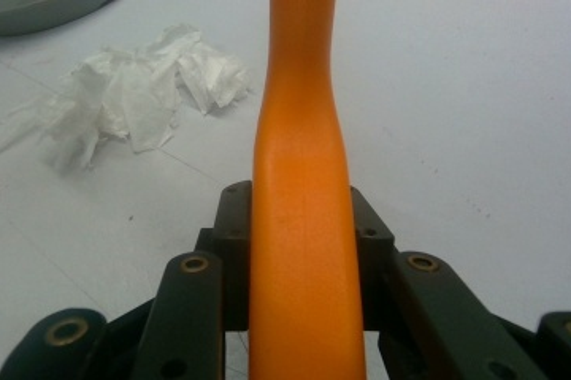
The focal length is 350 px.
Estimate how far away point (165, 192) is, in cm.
21.1
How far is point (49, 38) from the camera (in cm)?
33.0
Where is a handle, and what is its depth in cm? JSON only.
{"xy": [306, 345], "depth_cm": 6.4}
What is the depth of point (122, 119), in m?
0.241
